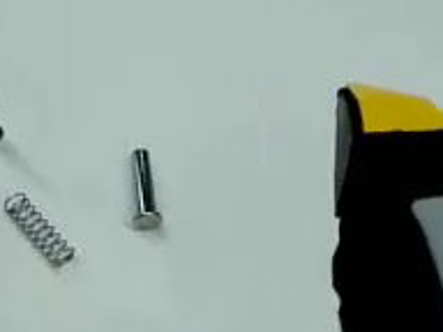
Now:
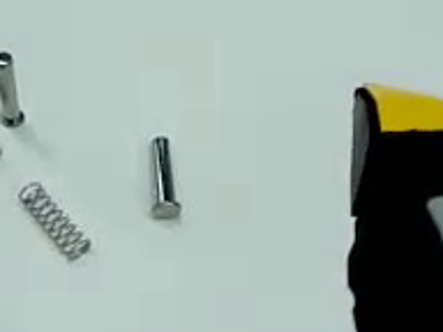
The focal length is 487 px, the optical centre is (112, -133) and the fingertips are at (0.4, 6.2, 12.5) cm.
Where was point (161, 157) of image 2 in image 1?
[141, 169]
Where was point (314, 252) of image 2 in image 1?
[298, 258]
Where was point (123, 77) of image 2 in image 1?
[102, 91]
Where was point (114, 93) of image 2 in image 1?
[93, 107]
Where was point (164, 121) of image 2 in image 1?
[142, 134]
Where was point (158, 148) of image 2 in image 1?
[137, 160]
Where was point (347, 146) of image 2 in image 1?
[330, 147]
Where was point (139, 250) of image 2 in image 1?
[123, 259]
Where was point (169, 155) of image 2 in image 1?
[149, 167]
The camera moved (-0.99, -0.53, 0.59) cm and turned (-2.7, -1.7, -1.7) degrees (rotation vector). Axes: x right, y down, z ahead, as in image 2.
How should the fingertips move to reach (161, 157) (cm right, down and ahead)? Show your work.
Match in image 1: (141, 169)
Lens distortion: too large to triangulate
Estimated depth ≈ 26.1 cm
Right of the camera ≈ 3.0 cm
Down from the camera ≈ 17.9 cm
Offset = (right, down, depth) − fingertips = (3.0, 17.9, 26.1) − (0.4, 6.2, 12.5) = (2.6, 11.7, 13.6) cm
Between the fingers? no
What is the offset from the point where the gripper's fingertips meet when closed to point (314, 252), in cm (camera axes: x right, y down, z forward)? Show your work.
Match in image 1: (298, 258)
Lens distortion: too large to triangulate
Estimated depth ≈ 18.8 cm
Right of the camera ≈ 11.2 cm
Down from the camera ≈ 21.3 cm
Offset = (right, down, depth) − fingertips = (11.2, 21.3, 18.8) − (0.4, 6.2, 12.5) = (10.8, 15.1, 6.3) cm
Between the fingers? no
